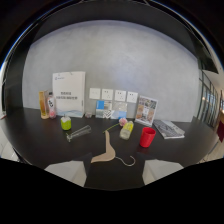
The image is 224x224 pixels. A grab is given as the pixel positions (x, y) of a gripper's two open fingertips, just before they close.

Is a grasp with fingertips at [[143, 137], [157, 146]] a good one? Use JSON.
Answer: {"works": false, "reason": "finger_hits_object"}

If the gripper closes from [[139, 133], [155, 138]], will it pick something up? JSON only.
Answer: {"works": true}

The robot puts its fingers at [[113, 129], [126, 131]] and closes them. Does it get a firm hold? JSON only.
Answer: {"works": false, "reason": "finger_hits_object"}

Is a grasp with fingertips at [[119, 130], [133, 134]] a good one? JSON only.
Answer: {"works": true}

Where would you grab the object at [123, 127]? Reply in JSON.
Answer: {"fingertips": [[120, 128], [133, 132]]}

